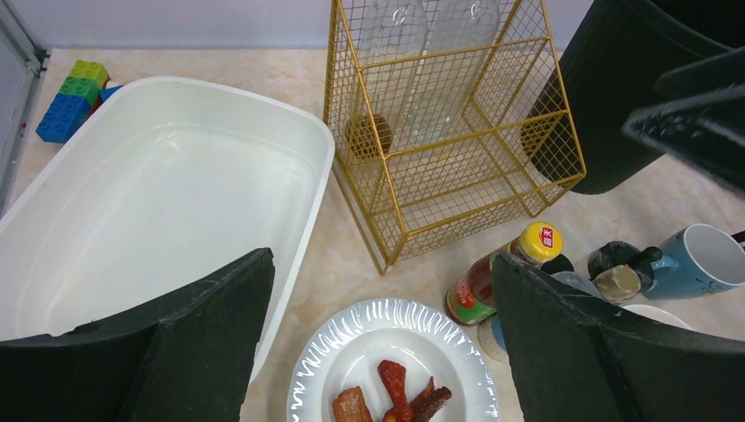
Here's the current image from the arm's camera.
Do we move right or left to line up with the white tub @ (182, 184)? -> Left.
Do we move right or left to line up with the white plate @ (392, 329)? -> Right.
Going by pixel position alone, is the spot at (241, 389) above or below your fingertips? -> Below.
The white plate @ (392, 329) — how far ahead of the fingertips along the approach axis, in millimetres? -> 87mm.
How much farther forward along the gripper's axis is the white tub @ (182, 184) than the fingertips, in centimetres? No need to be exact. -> 26cm.
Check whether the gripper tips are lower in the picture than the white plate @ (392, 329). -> No.
